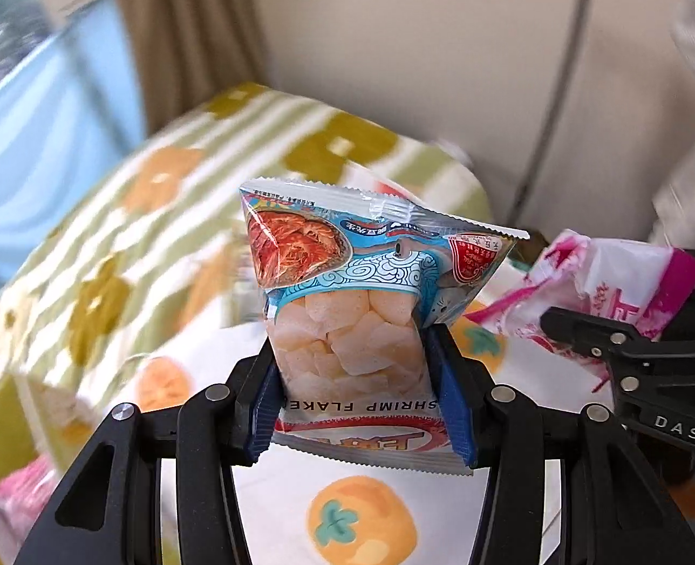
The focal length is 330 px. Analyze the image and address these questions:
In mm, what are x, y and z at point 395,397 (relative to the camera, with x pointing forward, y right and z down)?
(95, 14, 35)

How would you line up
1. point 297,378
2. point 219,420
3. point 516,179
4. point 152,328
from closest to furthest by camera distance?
1. point 219,420
2. point 297,378
3. point 152,328
4. point 516,179

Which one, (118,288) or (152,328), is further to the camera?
(118,288)

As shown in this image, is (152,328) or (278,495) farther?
(152,328)

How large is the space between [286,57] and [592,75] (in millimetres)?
963

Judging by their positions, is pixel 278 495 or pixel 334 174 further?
pixel 334 174

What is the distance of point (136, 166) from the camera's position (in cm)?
81.2

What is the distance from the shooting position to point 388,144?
0.661 meters

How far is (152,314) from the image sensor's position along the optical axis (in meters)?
0.542

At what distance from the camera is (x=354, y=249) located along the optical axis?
0.101 m

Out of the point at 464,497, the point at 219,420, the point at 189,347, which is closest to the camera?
the point at 219,420

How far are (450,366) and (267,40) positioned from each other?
4.167 feet

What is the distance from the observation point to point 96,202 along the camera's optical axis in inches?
30.12

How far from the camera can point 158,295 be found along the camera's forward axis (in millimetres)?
564

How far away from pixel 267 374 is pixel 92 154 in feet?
4.559

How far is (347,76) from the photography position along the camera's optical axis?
2.764 ft

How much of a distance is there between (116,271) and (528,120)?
97.9 cm

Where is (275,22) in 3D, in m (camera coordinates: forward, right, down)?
(0.839, -0.255, -0.859)

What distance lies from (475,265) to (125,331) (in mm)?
655

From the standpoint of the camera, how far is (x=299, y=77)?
0.984 meters

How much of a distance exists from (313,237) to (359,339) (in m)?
0.036

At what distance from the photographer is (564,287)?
0.530 ft

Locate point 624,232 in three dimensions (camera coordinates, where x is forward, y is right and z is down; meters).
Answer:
(0.568, 0.644, -0.097)
